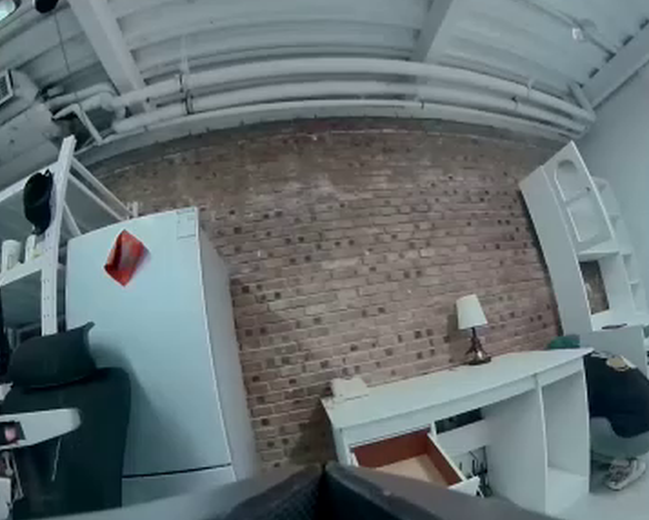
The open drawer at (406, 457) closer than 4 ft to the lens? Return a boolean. True
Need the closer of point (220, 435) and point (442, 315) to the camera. point (220, 435)
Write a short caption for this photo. Room with a brick wall and white furniture
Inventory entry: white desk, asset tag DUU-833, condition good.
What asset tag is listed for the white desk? The white desk's asset tag is DUU-833.
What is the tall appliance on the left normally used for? It is normally used for keeping food and drinks cold.
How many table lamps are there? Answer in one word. One
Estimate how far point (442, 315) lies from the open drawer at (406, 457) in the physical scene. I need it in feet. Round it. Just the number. 3
